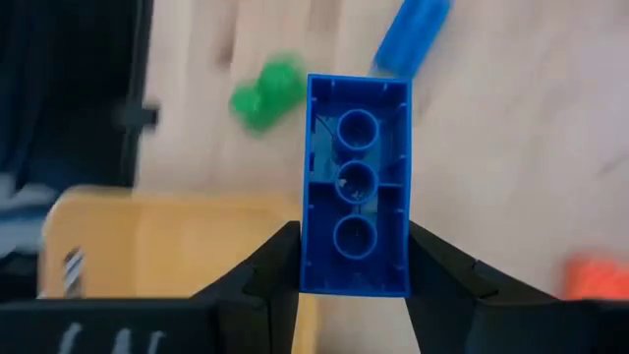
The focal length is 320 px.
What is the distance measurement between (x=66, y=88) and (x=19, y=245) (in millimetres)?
184

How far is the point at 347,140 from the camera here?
102mm

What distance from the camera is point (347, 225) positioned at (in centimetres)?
9.3

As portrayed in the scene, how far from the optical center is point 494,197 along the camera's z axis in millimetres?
221

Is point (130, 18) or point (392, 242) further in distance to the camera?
point (130, 18)

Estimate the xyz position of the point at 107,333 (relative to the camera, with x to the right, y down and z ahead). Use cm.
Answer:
(-2.4, 1.8, 3.6)

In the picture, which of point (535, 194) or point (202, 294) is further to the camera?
point (535, 194)

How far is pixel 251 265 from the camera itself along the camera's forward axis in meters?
0.072

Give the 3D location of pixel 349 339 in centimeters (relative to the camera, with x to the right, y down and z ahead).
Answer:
(2.7, 12.7, 25.1)

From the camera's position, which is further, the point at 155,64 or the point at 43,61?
the point at 43,61

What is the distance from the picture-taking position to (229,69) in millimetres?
277

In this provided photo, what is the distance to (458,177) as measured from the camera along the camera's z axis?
22.7 cm

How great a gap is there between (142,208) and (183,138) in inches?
2.92

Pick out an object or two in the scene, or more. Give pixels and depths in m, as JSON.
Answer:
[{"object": "blue brick", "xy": [356, 182], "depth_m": 0.096}]

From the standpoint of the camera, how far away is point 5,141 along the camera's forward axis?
0.349m

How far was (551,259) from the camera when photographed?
21.2 centimetres

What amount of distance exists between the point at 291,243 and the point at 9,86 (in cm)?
43.7

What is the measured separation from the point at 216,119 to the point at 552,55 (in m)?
0.258
